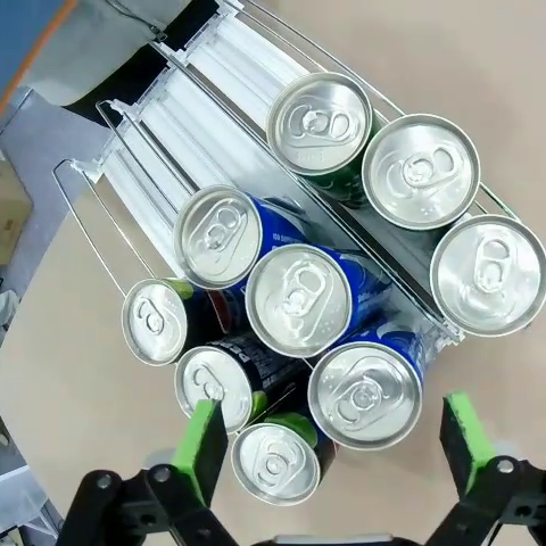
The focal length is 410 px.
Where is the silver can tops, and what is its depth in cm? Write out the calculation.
Pixel: (297, 300)
Edge pixels: (263, 259), (332, 342)
Apparent size = sqrt((332 - 263)^2 + (342 - 259)^2) = 108 px
Physical size: about 5.0 cm
Depth = focal length * physical size / apparent size = 410 * 5.0 / 108 = 19.0 cm
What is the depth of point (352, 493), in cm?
32.6
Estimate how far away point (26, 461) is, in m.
0.45
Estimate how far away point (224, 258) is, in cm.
19.6
